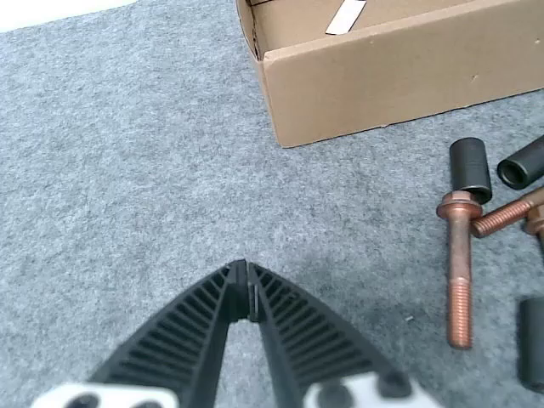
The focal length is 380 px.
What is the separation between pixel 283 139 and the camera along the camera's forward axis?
237 millimetres

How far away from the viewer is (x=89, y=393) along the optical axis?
0.232ft

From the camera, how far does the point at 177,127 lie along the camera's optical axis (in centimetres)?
27.1

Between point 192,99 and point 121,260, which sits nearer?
point 121,260

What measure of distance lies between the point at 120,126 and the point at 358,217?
18.6cm

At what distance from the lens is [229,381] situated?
0.172m

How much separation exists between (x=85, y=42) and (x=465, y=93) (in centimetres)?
32.9

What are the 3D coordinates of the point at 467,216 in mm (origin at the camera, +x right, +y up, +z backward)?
(96, -6, -189)

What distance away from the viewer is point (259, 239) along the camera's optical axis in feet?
0.690

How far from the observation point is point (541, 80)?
0.737 feet

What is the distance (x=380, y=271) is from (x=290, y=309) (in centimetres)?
10.1

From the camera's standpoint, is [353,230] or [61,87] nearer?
[353,230]

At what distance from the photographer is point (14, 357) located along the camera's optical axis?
0.195 m

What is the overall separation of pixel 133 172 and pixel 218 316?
18.0 cm

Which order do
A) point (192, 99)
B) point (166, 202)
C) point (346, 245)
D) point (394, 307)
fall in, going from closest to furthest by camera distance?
point (394, 307), point (346, 245), point (166, 202), point (192, 99)

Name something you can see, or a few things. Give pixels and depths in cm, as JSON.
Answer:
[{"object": "bolt", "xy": [459, 272], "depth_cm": 17.4}, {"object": "box", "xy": [399, 76], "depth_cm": 20.9}, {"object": "sleeve", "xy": [469, 167], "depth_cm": 19.7}]

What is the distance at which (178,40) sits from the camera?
334mm

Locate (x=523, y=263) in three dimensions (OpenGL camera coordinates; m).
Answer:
(0.119, -0.028, -0.181)
